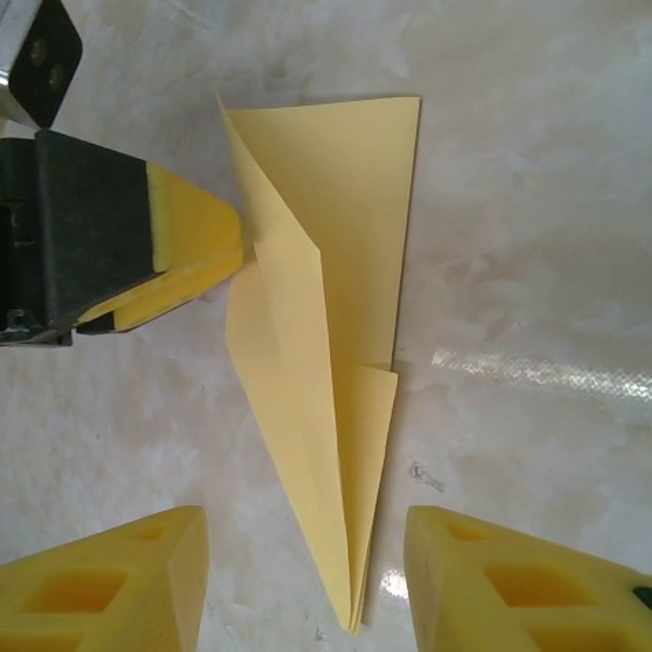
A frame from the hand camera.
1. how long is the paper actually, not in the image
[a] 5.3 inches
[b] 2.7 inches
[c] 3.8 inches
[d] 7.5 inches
d
